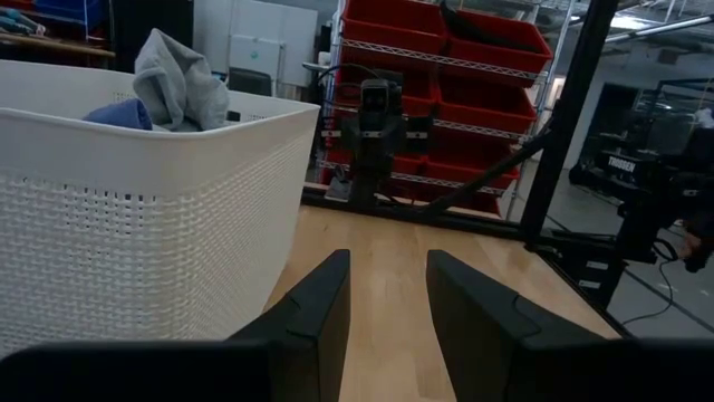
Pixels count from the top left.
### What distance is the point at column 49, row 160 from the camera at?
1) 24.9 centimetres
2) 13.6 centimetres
2

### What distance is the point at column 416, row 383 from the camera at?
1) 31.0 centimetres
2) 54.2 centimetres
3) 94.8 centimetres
1

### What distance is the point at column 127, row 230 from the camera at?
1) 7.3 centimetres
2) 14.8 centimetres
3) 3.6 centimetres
2

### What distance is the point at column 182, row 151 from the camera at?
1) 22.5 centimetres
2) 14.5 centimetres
2

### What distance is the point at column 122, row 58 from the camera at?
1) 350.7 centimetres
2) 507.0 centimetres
1

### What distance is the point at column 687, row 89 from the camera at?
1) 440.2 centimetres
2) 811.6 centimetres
1

